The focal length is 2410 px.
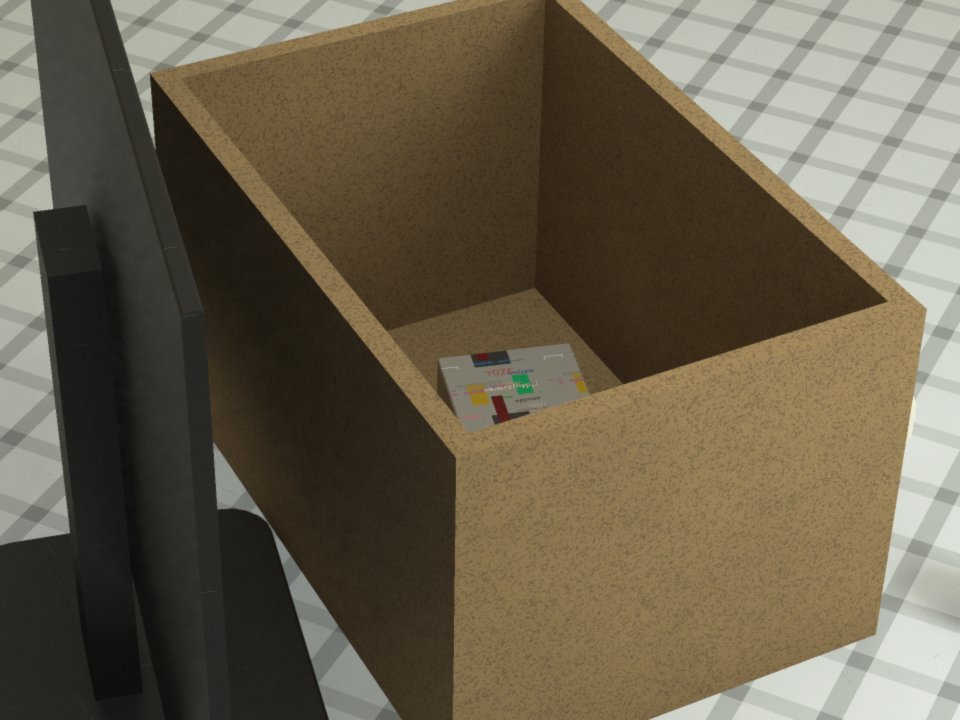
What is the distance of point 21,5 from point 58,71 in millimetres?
675

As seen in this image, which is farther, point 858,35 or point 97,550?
point 858,35

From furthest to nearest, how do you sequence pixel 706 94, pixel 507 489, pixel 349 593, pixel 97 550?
pixel 706 94
pixel 349 593
pixel 97 550
pixel 507 489

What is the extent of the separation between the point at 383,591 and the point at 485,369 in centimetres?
25.4

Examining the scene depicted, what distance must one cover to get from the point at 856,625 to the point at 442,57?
41.4 cm

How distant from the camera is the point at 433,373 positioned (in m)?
1.496

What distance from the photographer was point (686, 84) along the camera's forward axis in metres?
1.786

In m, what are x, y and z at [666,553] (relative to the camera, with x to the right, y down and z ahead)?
(0.093, 0.096, 1.197)

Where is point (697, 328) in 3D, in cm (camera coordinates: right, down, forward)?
(12.5, -1.8, 138.1)

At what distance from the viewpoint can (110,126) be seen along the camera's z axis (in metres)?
0.959

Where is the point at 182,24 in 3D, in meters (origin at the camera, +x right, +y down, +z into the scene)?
(-0.228, -0.257, 1.846)

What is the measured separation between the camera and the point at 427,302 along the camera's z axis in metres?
1.533

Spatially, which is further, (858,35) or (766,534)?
(858,35)

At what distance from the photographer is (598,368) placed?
1502 millimetres

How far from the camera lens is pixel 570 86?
1444 millimetres

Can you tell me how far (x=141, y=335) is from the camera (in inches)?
37.79

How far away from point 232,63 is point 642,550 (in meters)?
0.386

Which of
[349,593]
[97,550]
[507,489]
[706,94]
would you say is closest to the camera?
[507,489]

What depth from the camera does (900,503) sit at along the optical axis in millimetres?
1408

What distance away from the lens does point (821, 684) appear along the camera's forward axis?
1.288 metres

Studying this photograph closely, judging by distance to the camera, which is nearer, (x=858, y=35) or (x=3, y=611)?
(x=3, y=611)

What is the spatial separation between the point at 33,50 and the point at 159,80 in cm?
49.2

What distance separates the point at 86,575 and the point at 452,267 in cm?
40.5
